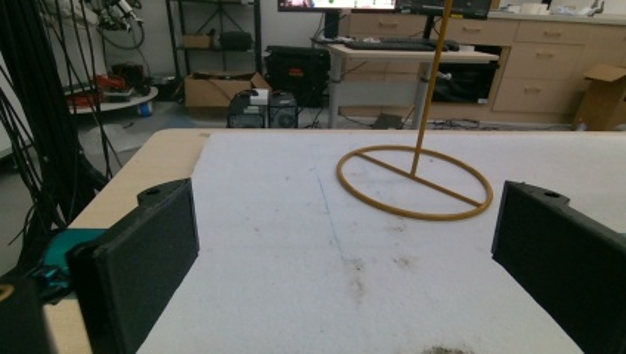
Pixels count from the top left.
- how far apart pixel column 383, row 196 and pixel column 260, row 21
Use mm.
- Approximately 2965 mm.
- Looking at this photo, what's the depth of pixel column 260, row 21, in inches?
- Roughly 112.5 in from the viewpoint.
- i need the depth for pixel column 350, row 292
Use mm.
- 203 mm or so.
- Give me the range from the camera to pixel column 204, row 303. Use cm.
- 19.2 cm or so.
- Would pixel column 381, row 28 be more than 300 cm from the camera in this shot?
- no
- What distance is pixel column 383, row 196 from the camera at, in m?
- That's 0.309 m.
